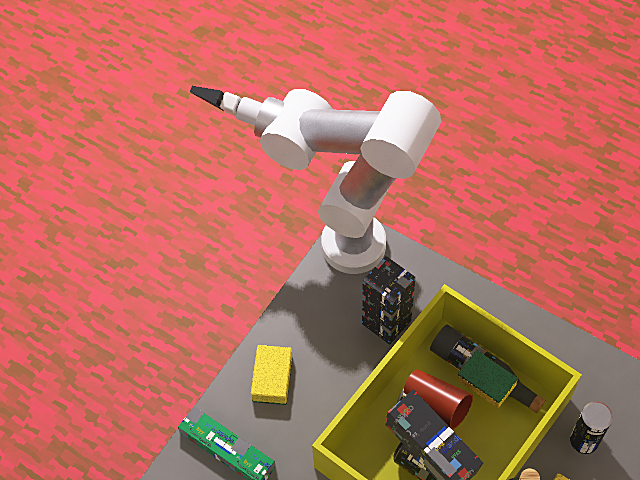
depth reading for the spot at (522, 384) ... 2.1 m.
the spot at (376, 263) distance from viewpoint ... 2.2 m.
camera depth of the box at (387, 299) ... 2.0 m.
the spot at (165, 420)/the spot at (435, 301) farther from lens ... The spot at (165, 420).
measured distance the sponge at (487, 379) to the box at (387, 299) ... 0.2 m.
